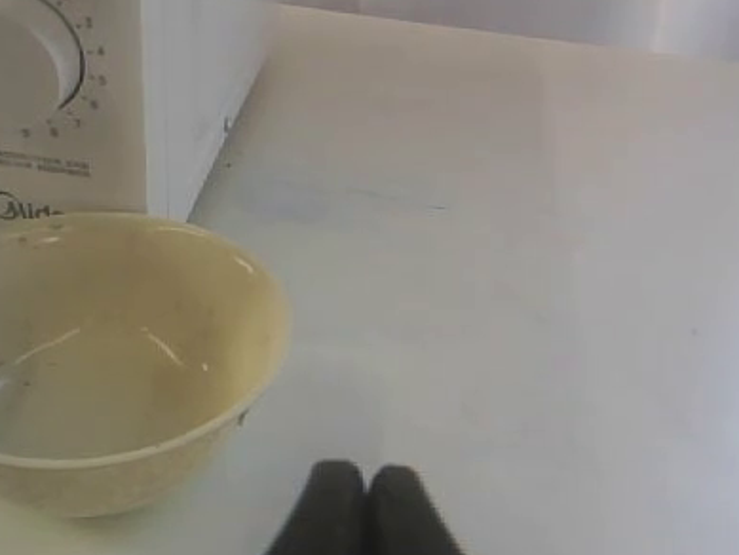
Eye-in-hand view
Need to know the nearer one: pixel (259, 170) or pixel (646, 491).
(A) pixel (259, 170)
(B) pixel (646, 491)
B
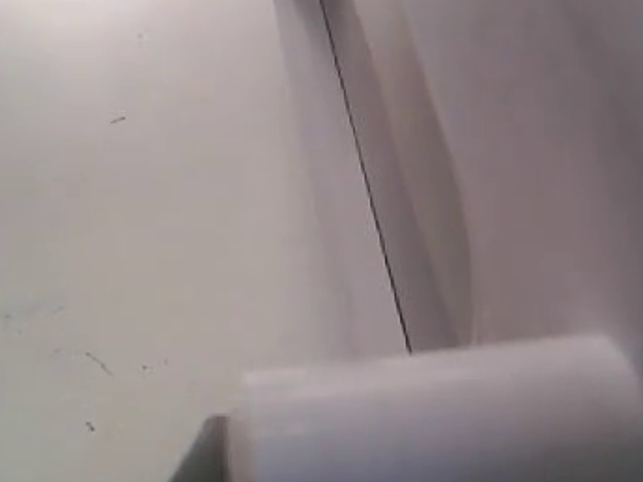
Need to know the nearer one: pixel (71, 195) or pixel (105, 4).
(A) pixel (105, 4)
(B) pixel (71, 195)
B
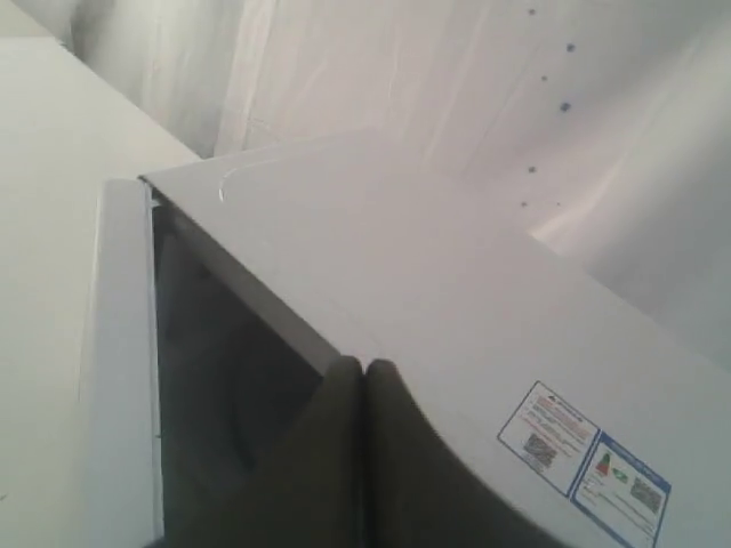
Need to know the nearer one: pixel (315, 22) or pixel (211, 400).
(A) pixel (211, 400)
(B) pixel (315, 22)
A
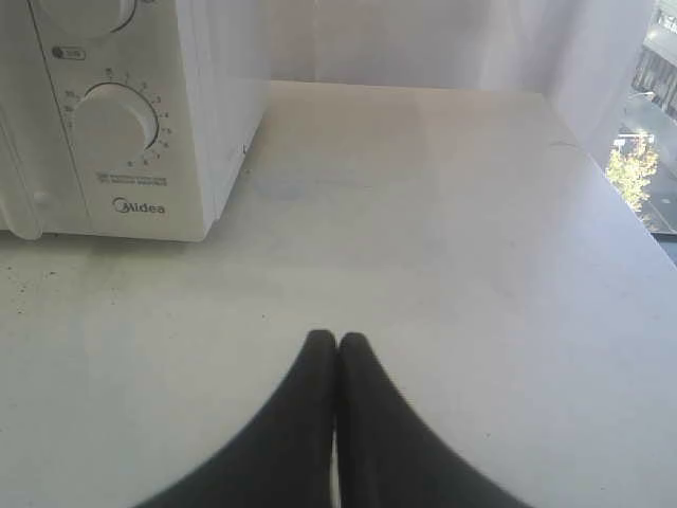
Need to know the nearer one: pixel (231, 409) or pixel (372, 387).
(A) pixel (372, 387)
(B) pixel (231, 409)
A
